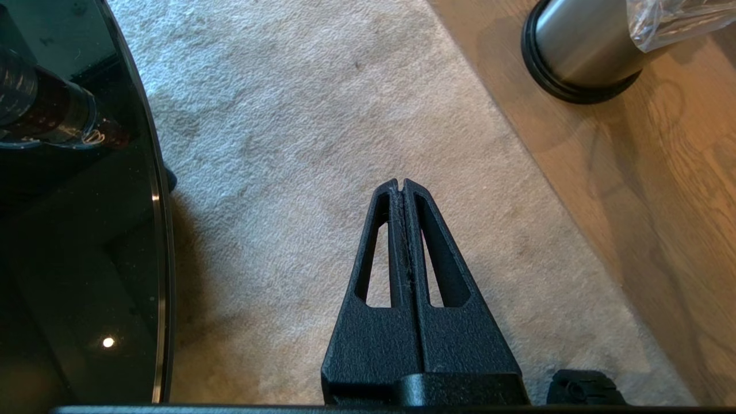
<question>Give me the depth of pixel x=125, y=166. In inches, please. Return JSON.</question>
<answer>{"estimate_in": 9.3}</answer>
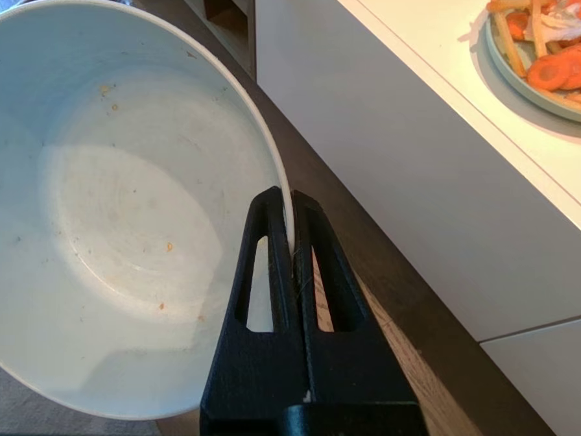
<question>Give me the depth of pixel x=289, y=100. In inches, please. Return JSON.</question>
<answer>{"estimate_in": 28.7}</answer>
